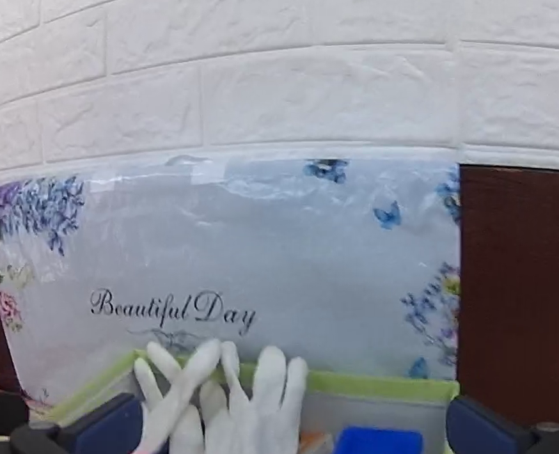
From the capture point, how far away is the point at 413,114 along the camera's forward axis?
1.081ft

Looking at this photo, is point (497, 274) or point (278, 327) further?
point (278, 327)

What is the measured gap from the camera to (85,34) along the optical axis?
1.347 ft

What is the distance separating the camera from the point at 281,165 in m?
0.349

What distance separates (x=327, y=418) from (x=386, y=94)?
24.8 centimetres

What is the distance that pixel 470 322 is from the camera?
316 mm

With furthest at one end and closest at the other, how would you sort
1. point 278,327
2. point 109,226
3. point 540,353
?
point 109,226 → point 278,327 → point 540,353

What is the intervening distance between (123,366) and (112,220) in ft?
0.420

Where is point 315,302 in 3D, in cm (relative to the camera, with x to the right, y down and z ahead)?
(2.7, 5.6, 35.1)

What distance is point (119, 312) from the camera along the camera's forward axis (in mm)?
416

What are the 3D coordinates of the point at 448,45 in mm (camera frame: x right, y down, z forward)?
(120, -134, 312)

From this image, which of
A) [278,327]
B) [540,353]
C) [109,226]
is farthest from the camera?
[109,226]

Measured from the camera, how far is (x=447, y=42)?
1.024 feet

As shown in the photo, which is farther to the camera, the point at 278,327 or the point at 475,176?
the point at 278,327

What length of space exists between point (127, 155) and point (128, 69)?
0.261 ft

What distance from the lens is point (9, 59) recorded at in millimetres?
450

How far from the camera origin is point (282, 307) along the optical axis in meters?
0.360

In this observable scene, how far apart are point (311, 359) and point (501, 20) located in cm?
29.5

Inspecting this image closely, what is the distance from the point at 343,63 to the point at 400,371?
0.767ft

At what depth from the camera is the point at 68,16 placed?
1.360 feet

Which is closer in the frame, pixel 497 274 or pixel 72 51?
pixel 497 274

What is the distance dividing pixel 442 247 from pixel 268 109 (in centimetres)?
16.7

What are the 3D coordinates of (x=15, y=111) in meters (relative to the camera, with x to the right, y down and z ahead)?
(-0.290, -0.134, 0.457)
